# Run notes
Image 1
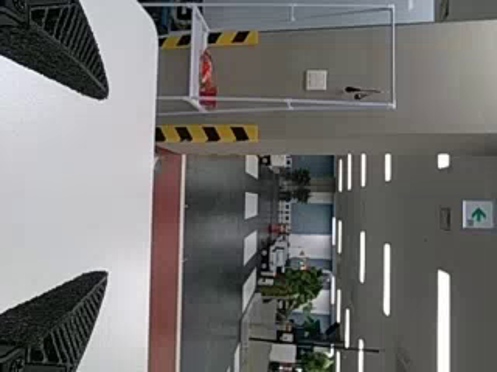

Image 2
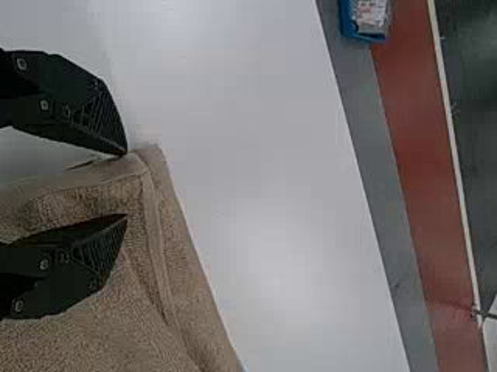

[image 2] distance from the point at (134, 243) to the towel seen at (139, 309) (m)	0.04
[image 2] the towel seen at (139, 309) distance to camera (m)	0.21
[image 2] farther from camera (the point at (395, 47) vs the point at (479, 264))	point at (479, 264)
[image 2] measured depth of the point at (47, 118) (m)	0.14
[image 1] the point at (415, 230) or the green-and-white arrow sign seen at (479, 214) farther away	point at (415, 230)
